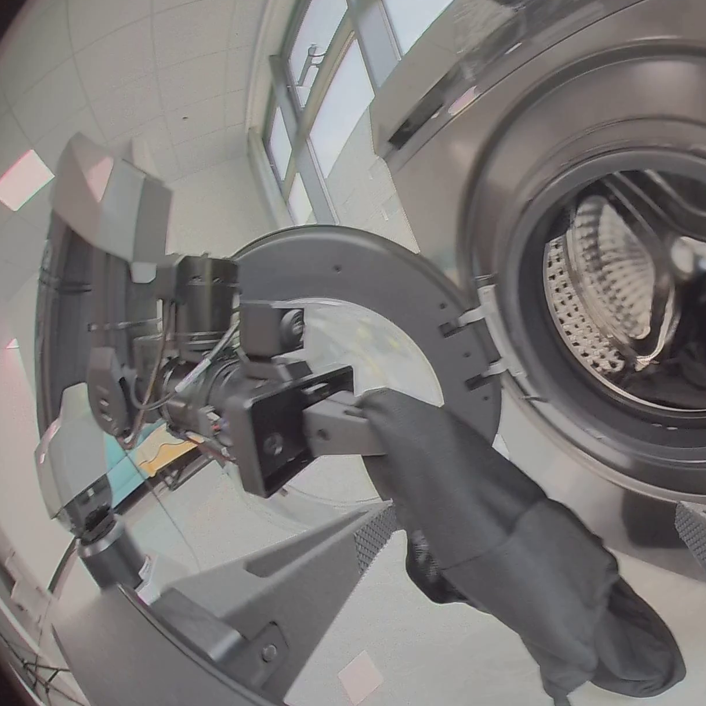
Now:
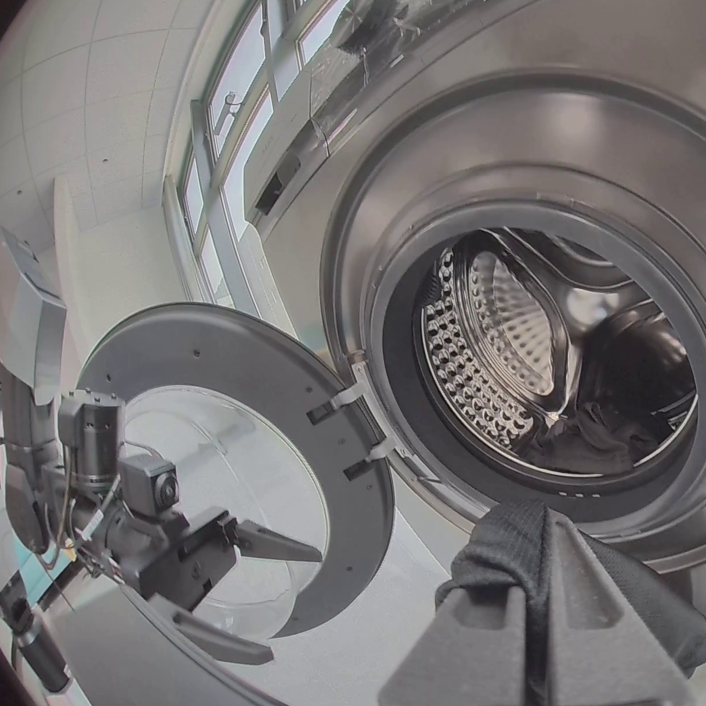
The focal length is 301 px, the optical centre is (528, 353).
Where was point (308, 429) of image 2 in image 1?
[438, 341]
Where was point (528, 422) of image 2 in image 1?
[619, 363]
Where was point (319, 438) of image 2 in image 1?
[447, 350]
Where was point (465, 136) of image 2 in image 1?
[623, 89]
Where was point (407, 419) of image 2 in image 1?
[529, 339]
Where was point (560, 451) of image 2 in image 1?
[660, 385]
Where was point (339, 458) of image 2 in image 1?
[462, 369]
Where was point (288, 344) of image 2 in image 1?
[423, 265]
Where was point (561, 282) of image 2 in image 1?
[670, 232]
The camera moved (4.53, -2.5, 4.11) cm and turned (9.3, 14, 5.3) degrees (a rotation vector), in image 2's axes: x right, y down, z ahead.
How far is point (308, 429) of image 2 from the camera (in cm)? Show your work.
Match in image 1: (438, 341)
Lens distortion: too large to triangulate
Depth by eye ~ 27.2 cm
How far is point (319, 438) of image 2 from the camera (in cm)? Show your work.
Match in image 1: (447, 350)
Lens distortion: too large to triangulate
Depth by eye ~ 27.8 cm
